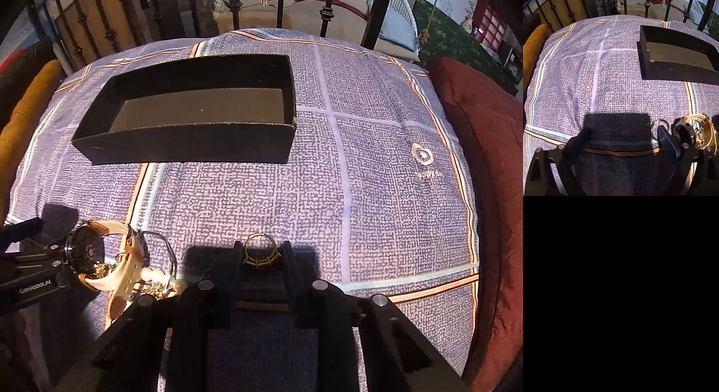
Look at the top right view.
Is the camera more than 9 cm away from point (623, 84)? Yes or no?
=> yes
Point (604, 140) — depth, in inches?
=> Roughly 4.1 in from the viewpoint.
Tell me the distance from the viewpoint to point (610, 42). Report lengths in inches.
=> That's 6.4 in.
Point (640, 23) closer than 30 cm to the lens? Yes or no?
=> yes
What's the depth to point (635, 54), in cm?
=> The depth is 15.0 cm.
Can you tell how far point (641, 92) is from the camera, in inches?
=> Maybe 5.0 in.
